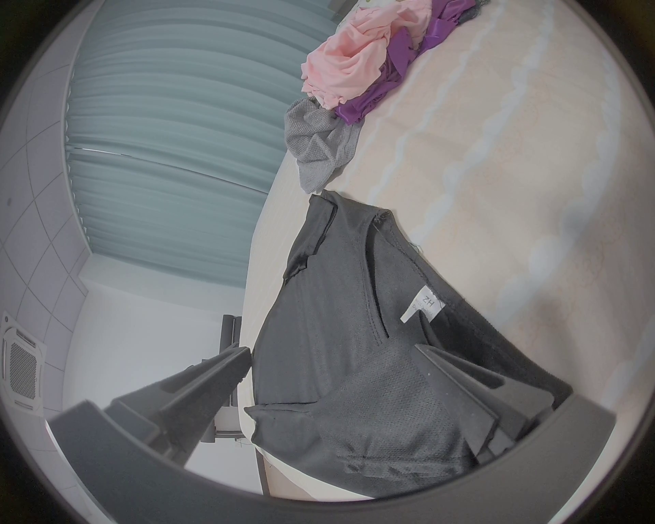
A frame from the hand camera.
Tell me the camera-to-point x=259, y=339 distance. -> I'd say 1.6 feet.
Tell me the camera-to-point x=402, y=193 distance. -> I'd say 0.5 feet.
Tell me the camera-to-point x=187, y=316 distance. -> I'd say 6.3 feet.
